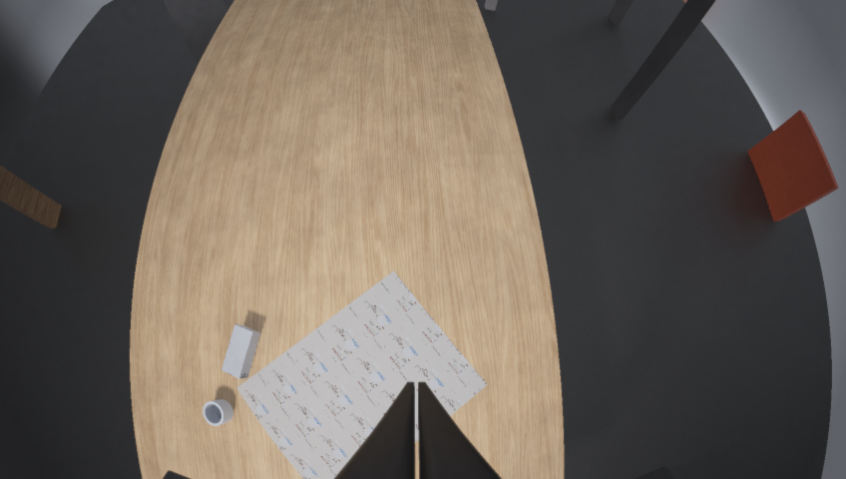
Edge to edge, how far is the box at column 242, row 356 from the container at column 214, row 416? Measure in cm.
~5.0 cm
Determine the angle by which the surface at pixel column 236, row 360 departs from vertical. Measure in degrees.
~90°
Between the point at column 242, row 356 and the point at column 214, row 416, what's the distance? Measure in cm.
~11.9 cm
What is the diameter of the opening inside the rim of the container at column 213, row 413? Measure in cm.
~2.9 cm
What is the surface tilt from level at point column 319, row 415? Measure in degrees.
~0°
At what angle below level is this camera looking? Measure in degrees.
~71°
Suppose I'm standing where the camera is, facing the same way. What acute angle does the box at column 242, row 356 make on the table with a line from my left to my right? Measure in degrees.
~75°
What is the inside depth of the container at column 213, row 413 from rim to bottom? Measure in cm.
~2.7 cm
